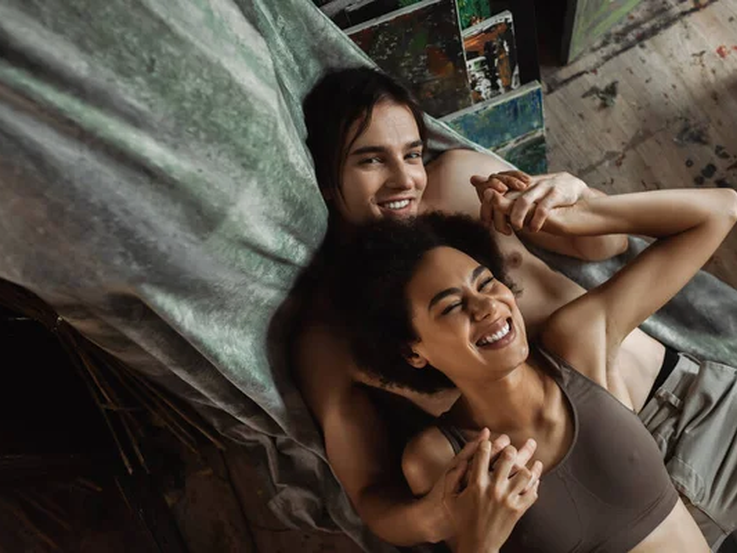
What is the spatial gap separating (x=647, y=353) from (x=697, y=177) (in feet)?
2.67

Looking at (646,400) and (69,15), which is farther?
(646,400)

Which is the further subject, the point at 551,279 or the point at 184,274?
the point at 551,279

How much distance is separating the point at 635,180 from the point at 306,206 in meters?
1.27

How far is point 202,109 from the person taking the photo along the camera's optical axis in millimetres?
1191

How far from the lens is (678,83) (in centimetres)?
238

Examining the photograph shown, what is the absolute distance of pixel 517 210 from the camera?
4.75 feet

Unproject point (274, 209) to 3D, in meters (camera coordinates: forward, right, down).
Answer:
(1.41, -0.18, -0.13)

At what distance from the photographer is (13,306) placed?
159 centimetres

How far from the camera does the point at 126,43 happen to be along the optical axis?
3.54ft

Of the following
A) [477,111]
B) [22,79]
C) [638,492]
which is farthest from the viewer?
[477,111]

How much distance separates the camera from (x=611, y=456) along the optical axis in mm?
1459

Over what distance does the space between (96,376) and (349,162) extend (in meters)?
0.83

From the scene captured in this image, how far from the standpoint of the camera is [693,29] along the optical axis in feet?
7.95

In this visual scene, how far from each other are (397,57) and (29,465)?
1.33 meters

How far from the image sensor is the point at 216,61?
1194 mm

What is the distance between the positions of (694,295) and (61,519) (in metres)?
1.71

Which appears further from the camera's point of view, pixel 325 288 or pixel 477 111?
pixel 477 111

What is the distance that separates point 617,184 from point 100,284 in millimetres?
1688

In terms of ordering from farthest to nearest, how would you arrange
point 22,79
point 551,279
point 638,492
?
point 551,279 > point 638,492 > point 22,79

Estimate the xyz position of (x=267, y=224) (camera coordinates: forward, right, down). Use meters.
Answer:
(1.40, -0.19, -0.10)

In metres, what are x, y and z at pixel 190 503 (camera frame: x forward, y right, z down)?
(2.27, -0.55, 0.70)

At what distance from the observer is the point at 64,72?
103 centimetres
